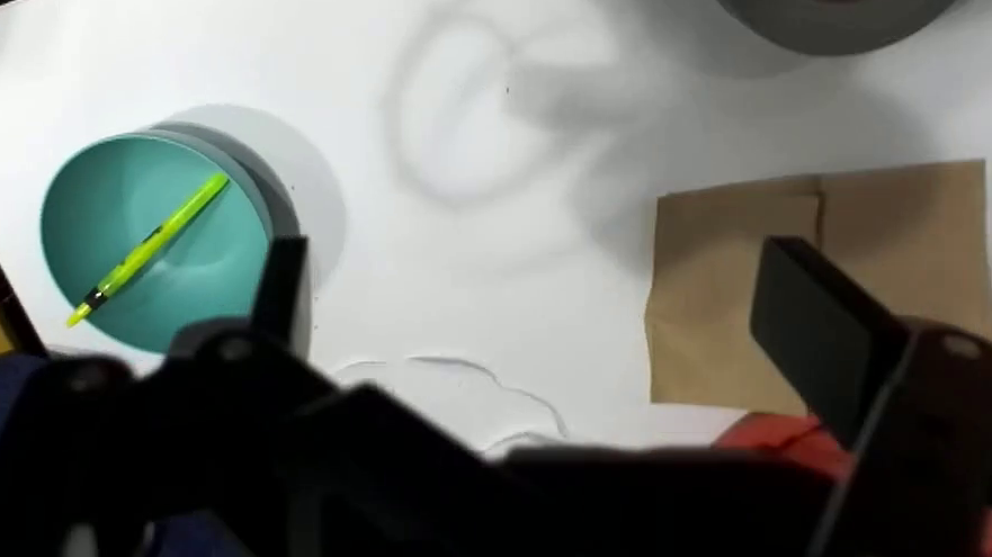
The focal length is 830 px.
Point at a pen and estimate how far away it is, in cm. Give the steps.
Location: (144, 253)
Edge pixels: (68, 326), (225, 175)
Size in pixels = sqrt((225 - 68)^2 + (326 - 175)^2) = 218 px
True size ≈ 16.5 cm
Distance from the camera = focal length * true size / size in pixels = 830 * 16.5 / 218 = 62.8 cm
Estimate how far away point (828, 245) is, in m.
0.58
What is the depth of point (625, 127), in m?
0.58
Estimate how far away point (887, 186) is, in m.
0.56
